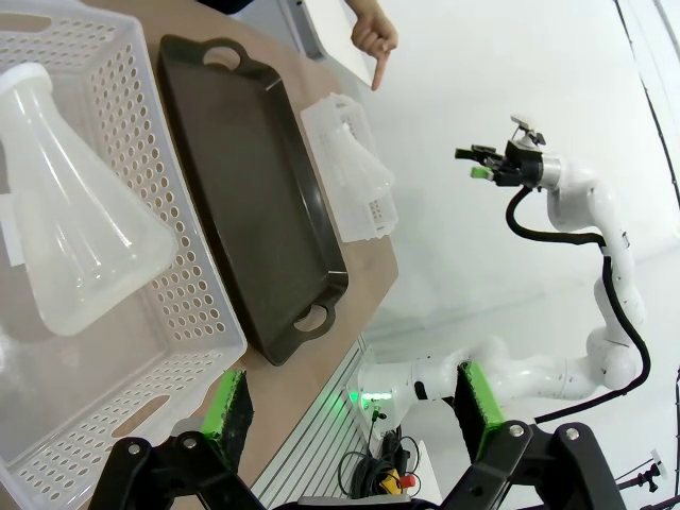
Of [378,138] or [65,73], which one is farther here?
[378,138]

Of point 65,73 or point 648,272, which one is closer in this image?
point 65,73

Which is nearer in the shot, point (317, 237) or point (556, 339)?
point (317, 237)

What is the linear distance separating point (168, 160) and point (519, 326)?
192.0cm

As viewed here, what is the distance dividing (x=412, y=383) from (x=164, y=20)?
954 mm

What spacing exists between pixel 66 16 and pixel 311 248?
475 mm

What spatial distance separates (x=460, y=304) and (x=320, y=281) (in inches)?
56.66

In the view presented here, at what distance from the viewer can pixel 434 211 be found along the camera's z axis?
1.736 meters

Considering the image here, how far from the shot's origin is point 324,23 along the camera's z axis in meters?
1.049

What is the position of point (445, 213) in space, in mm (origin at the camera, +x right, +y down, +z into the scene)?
(491, -219, 1726)

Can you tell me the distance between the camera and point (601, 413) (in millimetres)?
1420

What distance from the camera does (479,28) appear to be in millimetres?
1355

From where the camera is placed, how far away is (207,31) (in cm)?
46.2

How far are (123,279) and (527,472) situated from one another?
8.29 inches

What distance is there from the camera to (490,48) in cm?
137.4

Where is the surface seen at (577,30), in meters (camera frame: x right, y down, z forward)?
(1.030, -0.996, 1.223)

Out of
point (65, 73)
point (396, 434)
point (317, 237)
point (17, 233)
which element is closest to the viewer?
point (17, 233)

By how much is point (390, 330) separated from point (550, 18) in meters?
1.713

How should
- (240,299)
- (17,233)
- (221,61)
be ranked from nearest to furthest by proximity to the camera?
(17,233)
(240,299)
(221,61)

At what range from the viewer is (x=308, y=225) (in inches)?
24.16

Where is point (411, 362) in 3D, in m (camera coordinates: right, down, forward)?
(0.199, 0.283, 1.026)

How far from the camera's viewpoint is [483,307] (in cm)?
185.2

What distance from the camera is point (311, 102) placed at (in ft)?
2.562
